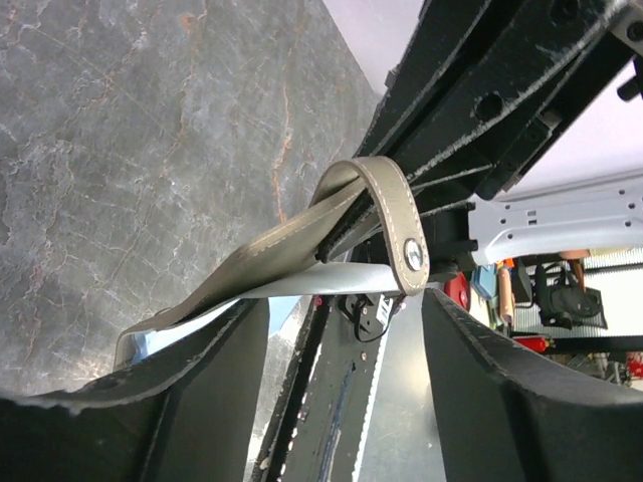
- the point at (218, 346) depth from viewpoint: 3.7 inches
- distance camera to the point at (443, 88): 5.8 inches
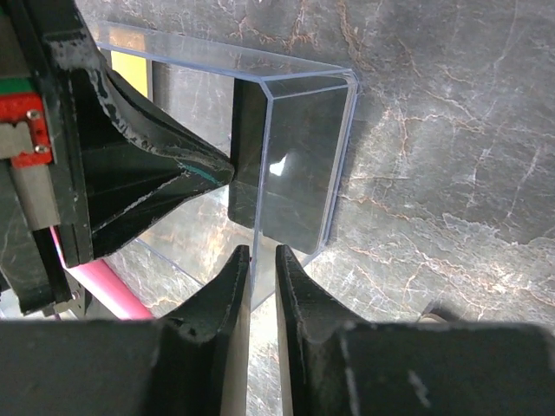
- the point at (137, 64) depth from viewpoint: 9.3 inches
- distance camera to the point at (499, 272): 5.8 inches
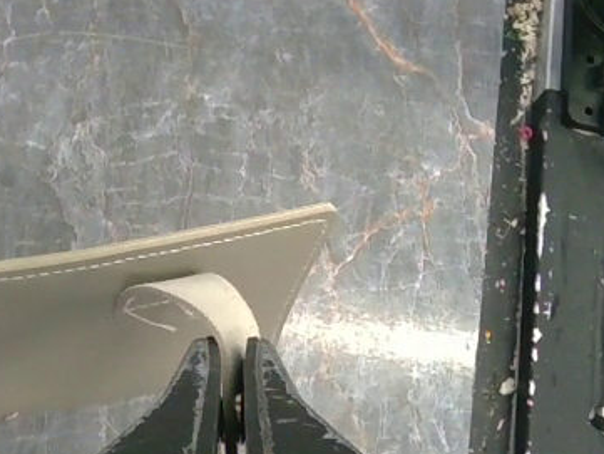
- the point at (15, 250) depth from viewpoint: 16.3 inches
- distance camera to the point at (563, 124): 20.1 inches
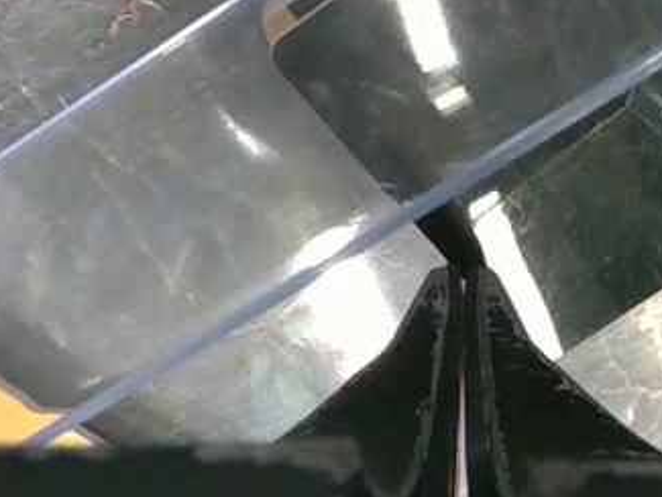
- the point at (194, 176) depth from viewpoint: 5.9 inches
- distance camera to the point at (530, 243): 5.7 inches
